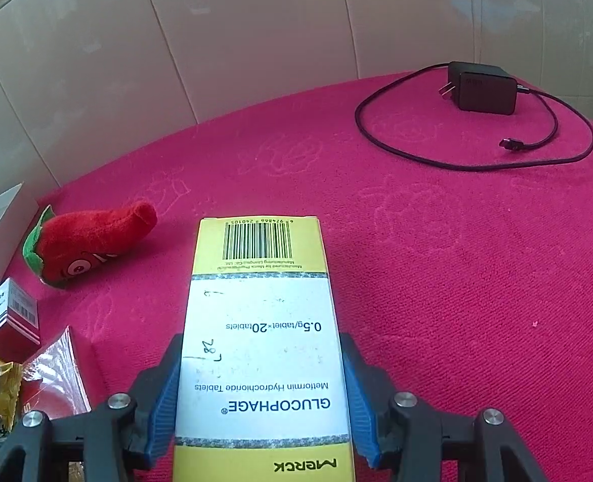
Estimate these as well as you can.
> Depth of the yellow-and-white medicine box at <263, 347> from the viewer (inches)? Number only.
4.0
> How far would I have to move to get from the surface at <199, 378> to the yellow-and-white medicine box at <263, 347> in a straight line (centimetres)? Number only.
2.5
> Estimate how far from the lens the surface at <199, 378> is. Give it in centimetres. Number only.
9.2
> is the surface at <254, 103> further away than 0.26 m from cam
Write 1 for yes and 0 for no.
1
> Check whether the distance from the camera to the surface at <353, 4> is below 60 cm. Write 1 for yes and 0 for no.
1
